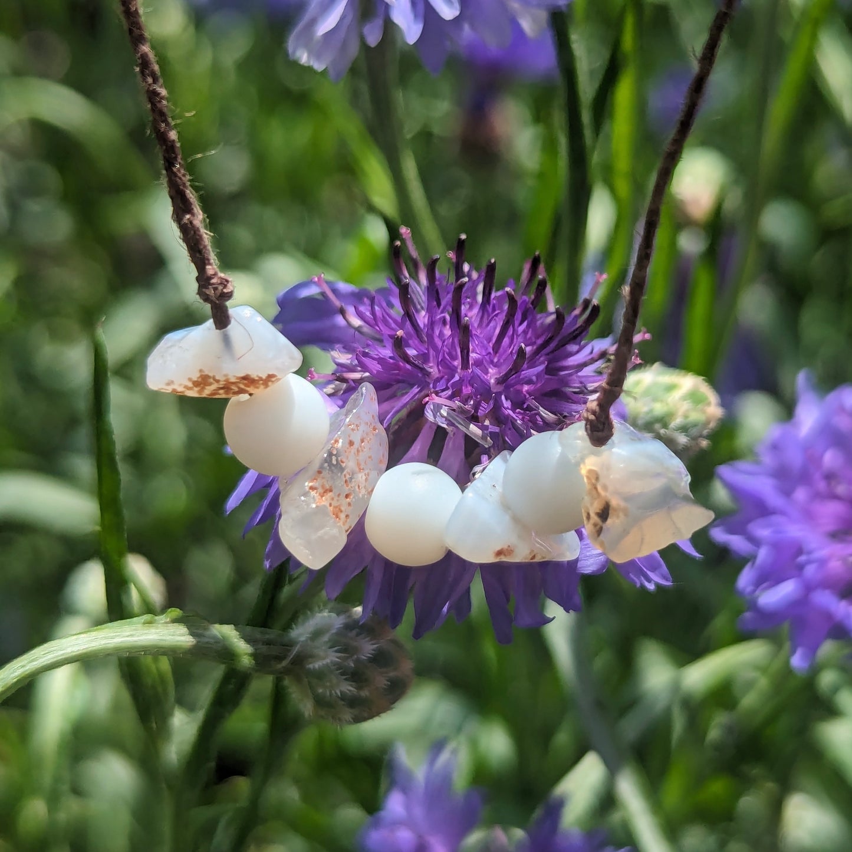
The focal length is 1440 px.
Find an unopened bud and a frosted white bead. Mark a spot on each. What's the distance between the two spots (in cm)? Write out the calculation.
Unopened bud: at (346, 666), depth ~ 12.2 cm
Frosted white bead: at (334, 482), depth ~ 11.5 cm
Offset in the image plane ~ 1.6 cm
Depth offset = 12.2 - 11.5 = 0.7 cm
Straight-line distance = sqrt(offset in the image plane**2 + depth offset**2) = sqrt(1.6**2 + 0.7**2) = 1.7 cm
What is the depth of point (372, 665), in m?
0.123
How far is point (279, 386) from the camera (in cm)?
11.4
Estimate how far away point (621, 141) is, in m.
0.156
